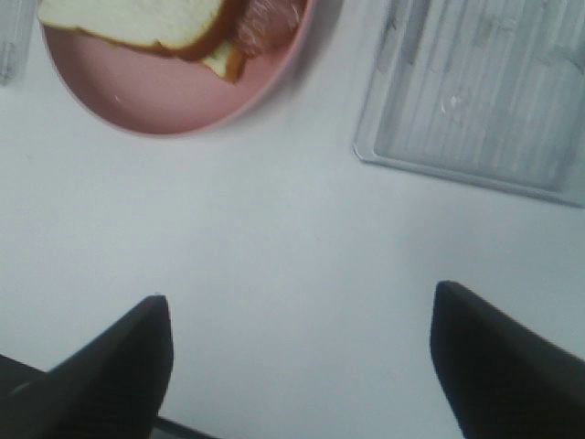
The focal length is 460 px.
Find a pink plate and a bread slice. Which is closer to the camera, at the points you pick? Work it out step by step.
Pink plate: pixel (144, 93), depth: about 34.1 cm
Bread slice: pixel (226, 59), depth: about 30.0 cm
Comparison: 30.0 < 34.1
Closer to the camera: bread slice
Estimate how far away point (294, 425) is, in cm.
32.6
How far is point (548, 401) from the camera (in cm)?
6.9
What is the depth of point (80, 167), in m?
0.363
